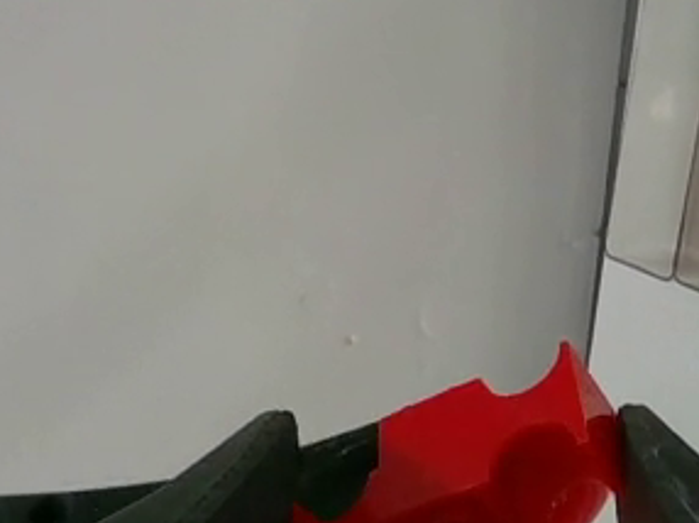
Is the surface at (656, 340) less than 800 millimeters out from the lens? Yes.
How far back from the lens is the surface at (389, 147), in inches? 29.2 inches.
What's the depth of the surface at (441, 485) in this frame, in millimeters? 139 millimeters.
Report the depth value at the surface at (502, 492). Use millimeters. 136 millimeters.
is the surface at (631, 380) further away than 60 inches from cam No.
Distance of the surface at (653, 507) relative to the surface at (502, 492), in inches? 1.7 inches.
